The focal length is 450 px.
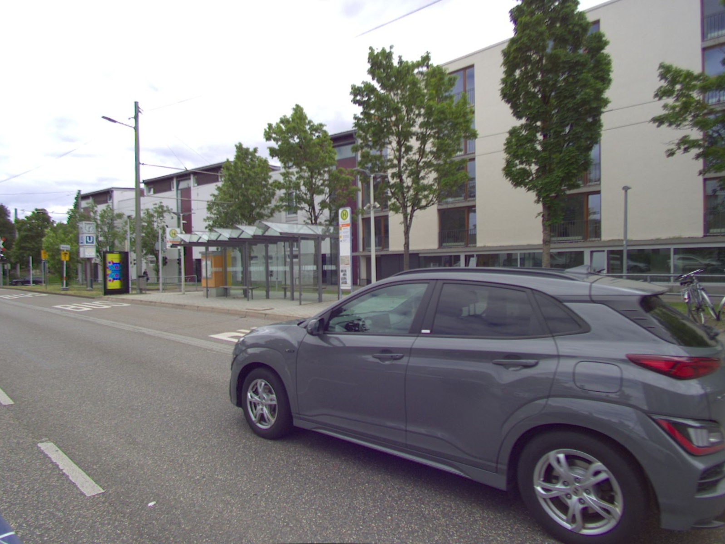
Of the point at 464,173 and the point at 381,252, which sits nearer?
the point at 464,173

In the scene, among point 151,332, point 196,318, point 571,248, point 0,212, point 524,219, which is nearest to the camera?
point 151,332

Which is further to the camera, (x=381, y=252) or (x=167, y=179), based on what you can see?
(x=167, y=179)

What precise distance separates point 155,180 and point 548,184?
41363 millimetres

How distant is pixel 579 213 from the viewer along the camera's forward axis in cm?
2614

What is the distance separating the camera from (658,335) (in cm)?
270

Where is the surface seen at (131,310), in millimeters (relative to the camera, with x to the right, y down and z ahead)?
(-9084, 1465, 17117)

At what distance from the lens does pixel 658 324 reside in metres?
2.82

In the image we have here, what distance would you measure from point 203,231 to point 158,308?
88.2 ft

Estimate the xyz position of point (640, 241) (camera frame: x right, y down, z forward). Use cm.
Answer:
(1203, -129, 2071)

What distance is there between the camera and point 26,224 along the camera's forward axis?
57667 mm

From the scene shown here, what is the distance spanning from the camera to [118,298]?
21027 millimetres

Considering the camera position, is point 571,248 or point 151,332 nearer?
point 151,332

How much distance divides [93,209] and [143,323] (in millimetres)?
44303

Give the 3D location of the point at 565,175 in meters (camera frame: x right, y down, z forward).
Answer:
(7.33, -3.42, 17.05)

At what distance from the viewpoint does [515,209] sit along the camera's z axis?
1009 inches

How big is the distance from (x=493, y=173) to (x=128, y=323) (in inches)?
821

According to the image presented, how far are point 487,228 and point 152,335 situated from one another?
20.4m

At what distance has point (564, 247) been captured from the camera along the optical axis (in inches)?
898

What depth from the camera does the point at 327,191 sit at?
2816 cm

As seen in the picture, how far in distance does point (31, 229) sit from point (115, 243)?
16.6m

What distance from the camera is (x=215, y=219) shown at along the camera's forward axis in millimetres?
36063

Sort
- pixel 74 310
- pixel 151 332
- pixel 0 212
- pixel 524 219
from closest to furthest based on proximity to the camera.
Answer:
pixel 151 332
pixel 74 310
pixel 524 219
pixel 0 212
